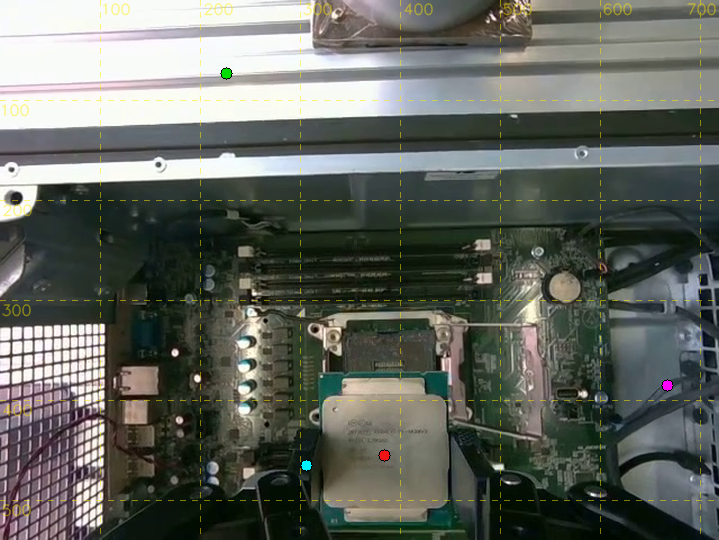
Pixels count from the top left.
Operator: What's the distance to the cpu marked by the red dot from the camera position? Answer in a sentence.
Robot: The camera is separated from the cpu marked by the red dot by 15 centimeters.
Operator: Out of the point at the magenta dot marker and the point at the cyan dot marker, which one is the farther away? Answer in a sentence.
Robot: Checking the point at the magenta dot marker against the point at the cyan dot marker, the farther from the camera turns out to be the point at the magenta dot marker.
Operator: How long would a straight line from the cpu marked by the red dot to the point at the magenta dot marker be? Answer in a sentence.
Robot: The distance of the cpu marked by the red dot from the point at the magenta dot marker is about 24 centimeters.
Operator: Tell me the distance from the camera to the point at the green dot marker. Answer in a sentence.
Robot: The point at the green dot marker has a depth from the camera of 32 centimeters.
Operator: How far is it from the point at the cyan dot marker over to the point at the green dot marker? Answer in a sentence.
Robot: The estimated distance from the point at the green dot marker to the point at the cyan dot marker is 29 centimeters.
